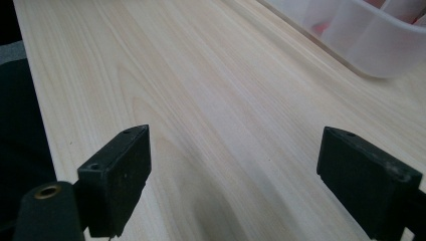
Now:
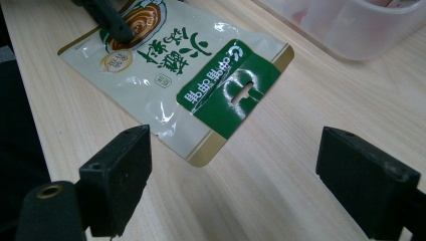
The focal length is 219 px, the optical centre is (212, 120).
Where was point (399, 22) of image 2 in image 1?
out of view
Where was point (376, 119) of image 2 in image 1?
[400, 142]
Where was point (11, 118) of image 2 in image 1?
[21, 123]
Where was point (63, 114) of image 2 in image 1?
[75, 124]
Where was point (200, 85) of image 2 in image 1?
moved
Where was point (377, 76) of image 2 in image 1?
[401, 95]
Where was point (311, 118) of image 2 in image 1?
hidden
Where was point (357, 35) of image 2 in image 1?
[383, 53]
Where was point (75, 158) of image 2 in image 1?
hidden
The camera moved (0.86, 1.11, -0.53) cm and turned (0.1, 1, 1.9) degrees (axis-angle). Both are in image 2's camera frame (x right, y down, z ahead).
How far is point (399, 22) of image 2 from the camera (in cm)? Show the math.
Match in image 1: out of view, so can't triangulate
Estimated depth: about 13.6 cm
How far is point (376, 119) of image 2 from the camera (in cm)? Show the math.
Match in image 1: (400, 142)
Lens distortion: small
Without the rotation = (400, 142) rotated by (-0.1, -1, -1.9) degrees = (394, 136)
Parallax in x = 394 - 376 = 18 px
Pixels from centre = 394 - 212 = 182 px
Depth = (focal length * move right - pixels from centre * move ahead) / parallax = (219 * 0.86 - 182 * (-0.53)) / 18 = (188.34 - (-96.46)) / 18 = 284.8 / 18 = 15.8 cm
